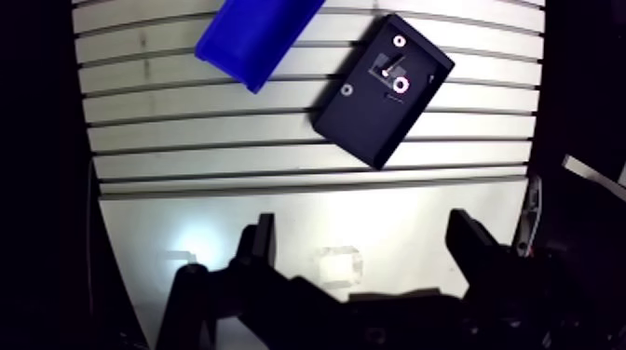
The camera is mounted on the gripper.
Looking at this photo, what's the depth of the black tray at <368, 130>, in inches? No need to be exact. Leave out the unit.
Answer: 21
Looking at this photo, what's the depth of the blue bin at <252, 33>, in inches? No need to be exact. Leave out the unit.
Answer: 19
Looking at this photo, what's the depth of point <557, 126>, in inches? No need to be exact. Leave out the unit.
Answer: 63
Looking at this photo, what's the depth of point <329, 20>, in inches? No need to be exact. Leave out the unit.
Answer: 19
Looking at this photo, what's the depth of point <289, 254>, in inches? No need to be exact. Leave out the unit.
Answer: 24
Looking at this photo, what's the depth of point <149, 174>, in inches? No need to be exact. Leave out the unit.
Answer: 22
